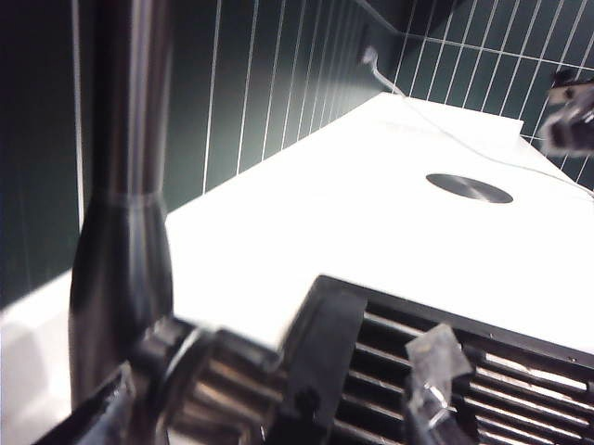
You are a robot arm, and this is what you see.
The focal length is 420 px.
- Looking at this photo, is the dark round disc at [469, 188] or the pipe at [122, 185] farther from where the picture was taken? Tell me briefly.
- The dark round disc, I'd say.
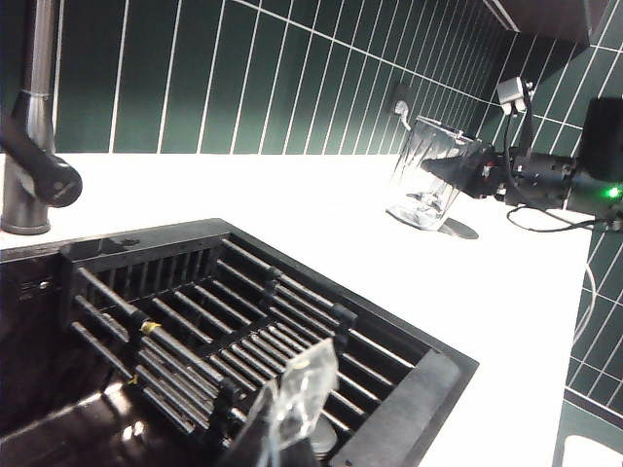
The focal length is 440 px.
- Looking at this photo, is the spot at pixel [188, 433] or the white countertop at [320, 224] farther from where the picture was taken? Tell me briefly.
- The white countertop at [320, 224], I'd say.
